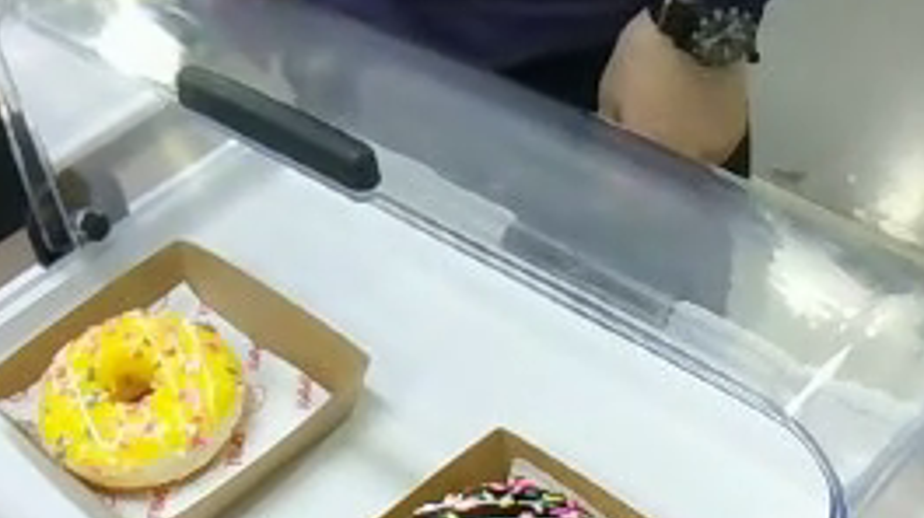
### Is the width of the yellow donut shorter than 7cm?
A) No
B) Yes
A)

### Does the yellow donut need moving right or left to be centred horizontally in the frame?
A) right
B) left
A)

